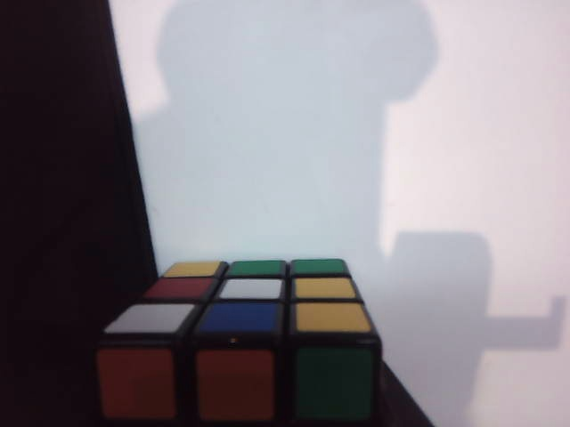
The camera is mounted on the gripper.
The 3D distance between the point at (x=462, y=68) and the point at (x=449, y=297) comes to 2.9in.
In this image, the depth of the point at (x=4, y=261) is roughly 5.2in.
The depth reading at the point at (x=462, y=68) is 4.8in.
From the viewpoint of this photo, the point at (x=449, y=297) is 5.3in away.
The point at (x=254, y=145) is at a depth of 5.0in.
